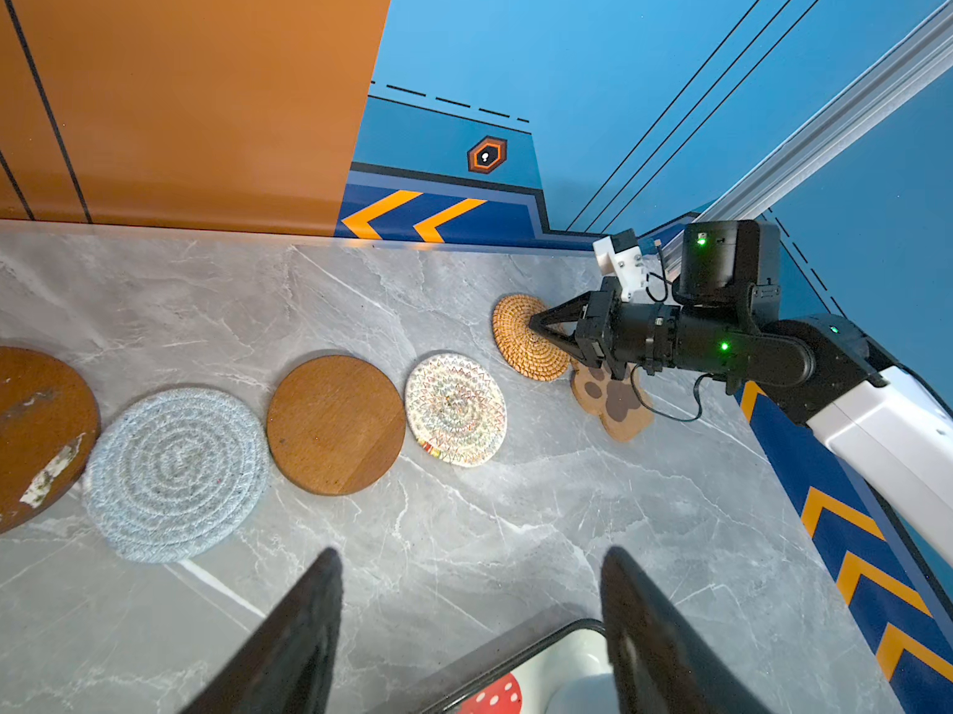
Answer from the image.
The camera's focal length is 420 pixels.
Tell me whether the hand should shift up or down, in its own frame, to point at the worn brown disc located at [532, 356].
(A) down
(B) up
A
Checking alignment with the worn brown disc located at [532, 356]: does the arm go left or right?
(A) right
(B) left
A
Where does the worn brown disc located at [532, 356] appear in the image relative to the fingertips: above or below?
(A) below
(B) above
B
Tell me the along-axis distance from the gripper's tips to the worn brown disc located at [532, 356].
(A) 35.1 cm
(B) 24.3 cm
A
